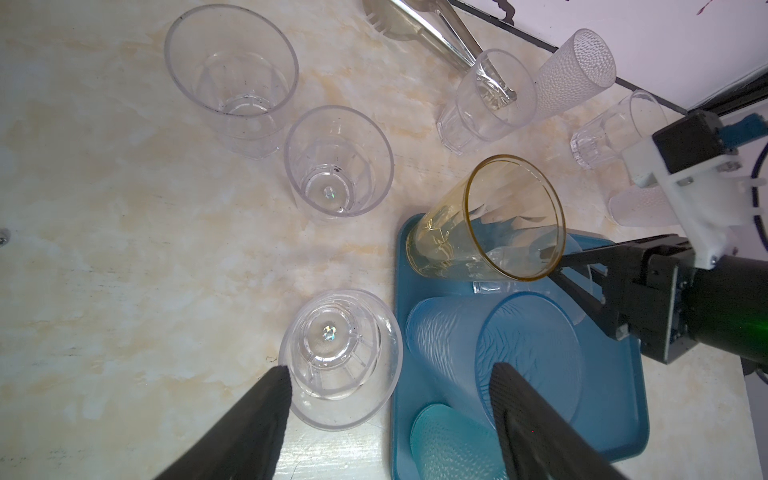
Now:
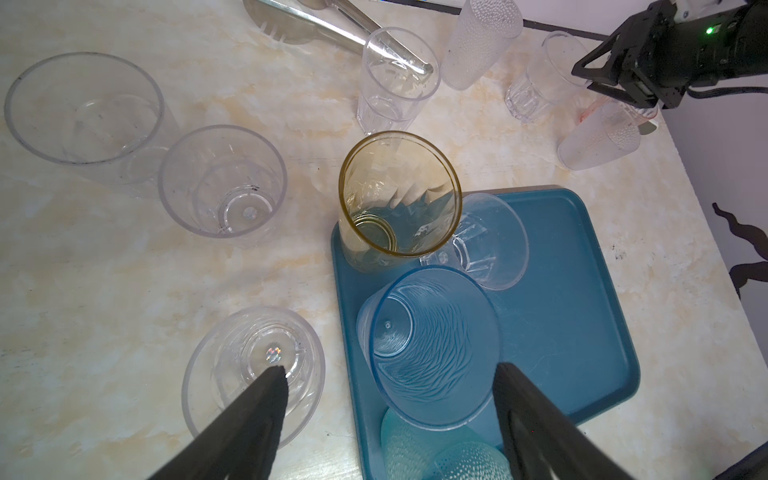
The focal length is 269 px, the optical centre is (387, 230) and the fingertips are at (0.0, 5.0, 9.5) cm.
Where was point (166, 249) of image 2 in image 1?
[249, 207]
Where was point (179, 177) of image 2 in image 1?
[294, 144]
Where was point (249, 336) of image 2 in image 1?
[312, 309]
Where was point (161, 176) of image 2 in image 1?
[286, 141]
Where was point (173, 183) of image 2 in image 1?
[292, 150]
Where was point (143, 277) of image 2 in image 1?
[224, 228]
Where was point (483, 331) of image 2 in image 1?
[561, 365]
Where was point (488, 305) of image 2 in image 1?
[570, 342]
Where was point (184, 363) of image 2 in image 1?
[247, 320]
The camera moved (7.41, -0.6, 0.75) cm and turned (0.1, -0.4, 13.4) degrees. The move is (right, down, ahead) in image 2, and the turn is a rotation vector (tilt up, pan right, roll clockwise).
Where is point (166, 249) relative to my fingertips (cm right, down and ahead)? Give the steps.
Match in image 1: (249, 207)
Lens distortion: small
Corrected for the turn = (249, 207) rotated by (-0.1, 0.4, -13.4) degrees = (250, 240)
Disparity in x = 250 - 166 = 84 px
Pixels from centre = 250 - 387 = -137 px
Depth = (focal length * move right - pixels from centre * move ahead) / disparity = (269 * 7.41 - (-137) * 0.75) / 84 = (1993.29 - (-102.75)) / 84 = 2096.04 / 84 = 25.0 cm
Right of the camera = (x - centre x) * depth / focal length = (166 - 387) * 25.0 / 269 = -20.5 cm
Down from the camera = (y - centre y) * depth / focal length = (249 - 230) * 25.0 / 269 = 1.8 cm
From the fingertips = (right, down, depth) - fingertips = (-20.5, 1.8, 25.0) - (0.0, 5.0, 9.5) = (-20.5, -3.2, 15.5) cm
Would the fingertips close on that exact spot? no
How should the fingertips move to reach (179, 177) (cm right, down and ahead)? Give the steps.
Match in image 1: (294, 144)
Lens distortion: small
Corrected for the turn = (294, 144) rotated by (-0.1, 0.4, -13.4) degrees = (279, 168)
Disparity in x = 279 - 179 = 100 px
Pixels from centre = 279 - 387 = -108 px
Depth = (focal length * move right - pixels from centre * move ahead) / disparity = (269 * 7.41 - (-108) * 0.75) / 100 = (1993.29 - (-81)) / 100 = 2074.29 / 100 = 20.7 cm
Right of the camera ≈ -16.1 cm
Down from the camera ≈ -3.8 cm
From the fingertips = (right, down, depth) - fingertips = (-16.1, -3.8, 20.7) - (0.0, 5.0, 9.5) = (-16.1, -8.8, 11.2) cm
Would the fingertips close on that exact spot? no
